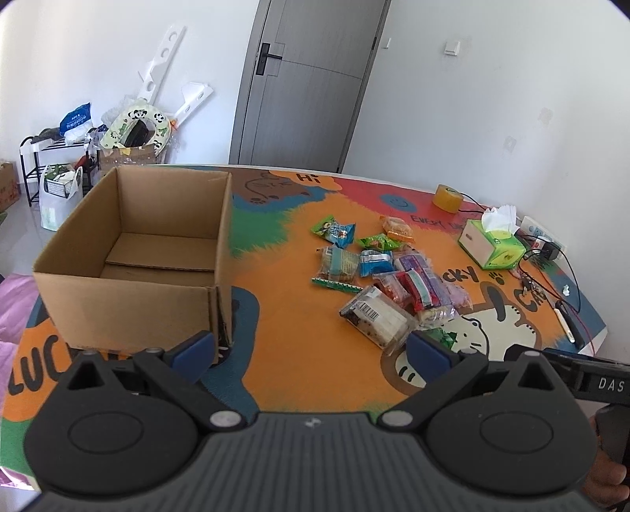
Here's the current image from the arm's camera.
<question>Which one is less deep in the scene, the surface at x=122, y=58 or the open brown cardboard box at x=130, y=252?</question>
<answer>The open brown cardboard box at x=130, y=252.</answer>
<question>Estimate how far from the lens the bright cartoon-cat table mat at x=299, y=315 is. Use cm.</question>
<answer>31 centimetres.</answer>
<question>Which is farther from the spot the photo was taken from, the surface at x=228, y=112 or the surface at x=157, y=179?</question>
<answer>The surface at x=228, y=112.</answer>
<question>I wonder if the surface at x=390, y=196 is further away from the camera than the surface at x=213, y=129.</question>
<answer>No.</answer>
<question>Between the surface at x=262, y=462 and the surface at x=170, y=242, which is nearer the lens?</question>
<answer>The surface at x=262, y=462.</answer>
